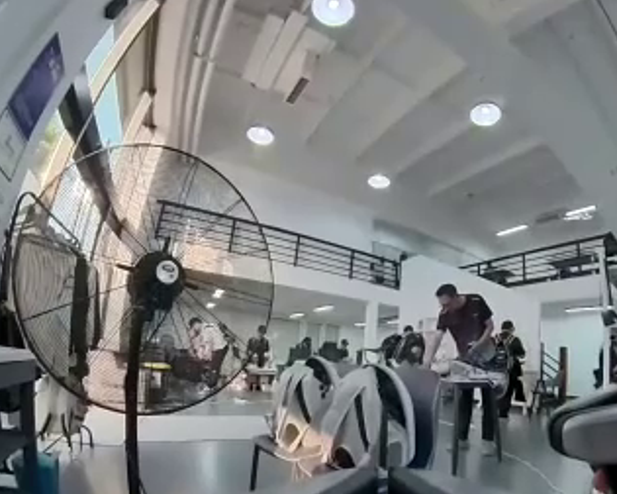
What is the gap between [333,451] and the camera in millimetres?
925

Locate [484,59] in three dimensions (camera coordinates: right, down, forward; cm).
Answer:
(83.6, -103.7, 132.0)

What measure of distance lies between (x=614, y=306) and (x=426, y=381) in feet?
4.987

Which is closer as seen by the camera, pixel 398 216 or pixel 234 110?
pixel 234 110

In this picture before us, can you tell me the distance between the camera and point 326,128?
5.675 meters

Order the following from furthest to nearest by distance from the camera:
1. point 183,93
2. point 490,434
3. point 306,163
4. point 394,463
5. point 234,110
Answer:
point 306,163
point 234,110
point 183,93
point 490,434
point 394,463

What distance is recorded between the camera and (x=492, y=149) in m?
4.900

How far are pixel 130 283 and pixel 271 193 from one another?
18.262ft

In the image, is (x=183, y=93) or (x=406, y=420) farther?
(x=183, y=93)

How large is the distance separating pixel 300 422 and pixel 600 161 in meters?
2.807

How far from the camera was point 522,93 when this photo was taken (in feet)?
4.673

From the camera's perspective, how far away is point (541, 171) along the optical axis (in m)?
4.667

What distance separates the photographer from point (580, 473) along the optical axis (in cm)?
115.9

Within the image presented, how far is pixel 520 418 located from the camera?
299.9cm

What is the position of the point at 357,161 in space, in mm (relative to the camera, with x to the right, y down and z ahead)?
(988, -1839, 6385)

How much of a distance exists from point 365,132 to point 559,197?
13.741ft

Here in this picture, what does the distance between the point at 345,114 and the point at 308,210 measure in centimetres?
211.0

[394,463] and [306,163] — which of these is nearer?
[394,463]

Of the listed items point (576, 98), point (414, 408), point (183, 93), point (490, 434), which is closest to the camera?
point (414, 408)

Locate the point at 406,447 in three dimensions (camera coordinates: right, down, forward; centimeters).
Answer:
(31.6, 68.6, 81.7)

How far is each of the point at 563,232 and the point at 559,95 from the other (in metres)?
5.328

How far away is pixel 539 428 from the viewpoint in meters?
2.455

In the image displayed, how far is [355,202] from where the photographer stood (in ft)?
23.028
